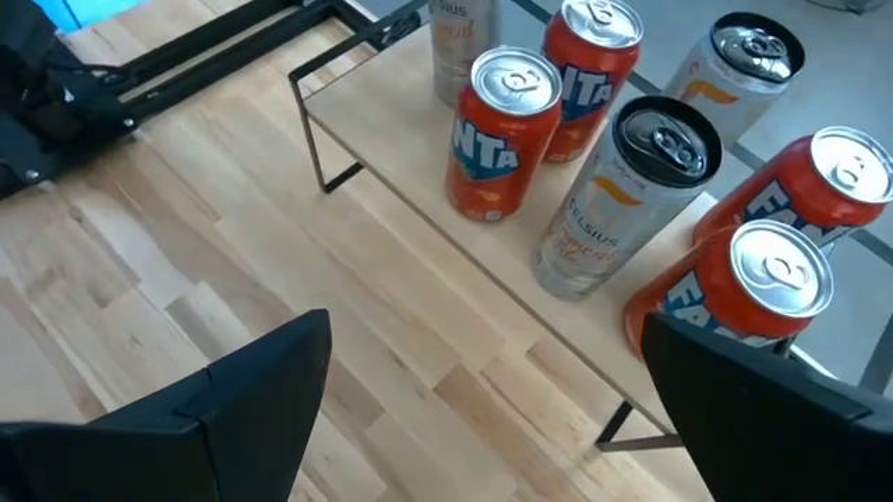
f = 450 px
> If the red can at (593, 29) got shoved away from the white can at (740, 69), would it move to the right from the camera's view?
no
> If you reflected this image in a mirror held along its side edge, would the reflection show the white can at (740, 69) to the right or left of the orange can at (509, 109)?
left
